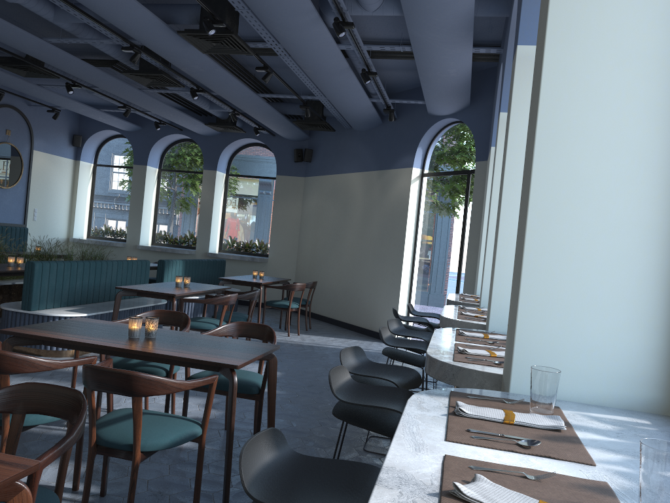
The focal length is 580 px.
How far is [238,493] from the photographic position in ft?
10.5

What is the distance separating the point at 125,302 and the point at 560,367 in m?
6.23

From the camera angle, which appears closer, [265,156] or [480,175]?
[480,175]

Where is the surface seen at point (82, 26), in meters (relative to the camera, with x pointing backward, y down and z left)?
(-6.81, -2.64, 2.97)

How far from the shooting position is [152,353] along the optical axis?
10.1 ft

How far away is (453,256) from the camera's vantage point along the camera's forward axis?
8166 mm

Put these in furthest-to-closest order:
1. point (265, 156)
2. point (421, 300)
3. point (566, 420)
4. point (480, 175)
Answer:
point (265, 156), point (421, 300), point (480, 175), point (566, 420)

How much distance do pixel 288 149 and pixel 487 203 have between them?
5.92m

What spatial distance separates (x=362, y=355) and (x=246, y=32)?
5.16m

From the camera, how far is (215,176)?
11949mm

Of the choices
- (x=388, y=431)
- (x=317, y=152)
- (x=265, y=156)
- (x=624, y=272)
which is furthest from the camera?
(x=265, y=156)

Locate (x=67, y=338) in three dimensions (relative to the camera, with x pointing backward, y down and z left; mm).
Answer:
(-3203, 482, 1479)

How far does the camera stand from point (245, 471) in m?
1.54

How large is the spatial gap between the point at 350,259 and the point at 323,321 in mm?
1339

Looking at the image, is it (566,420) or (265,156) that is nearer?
(566,420)

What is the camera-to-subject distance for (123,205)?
12952 mm

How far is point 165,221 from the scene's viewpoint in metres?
12.7

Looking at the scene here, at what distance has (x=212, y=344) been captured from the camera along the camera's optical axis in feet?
11.3

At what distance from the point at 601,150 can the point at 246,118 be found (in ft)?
29.1

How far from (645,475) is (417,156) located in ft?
26.2

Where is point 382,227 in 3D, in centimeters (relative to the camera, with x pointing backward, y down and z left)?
(-927, -38, -76)

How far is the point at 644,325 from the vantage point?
5.85 feet

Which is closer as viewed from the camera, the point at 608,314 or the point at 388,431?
the point at 608,314
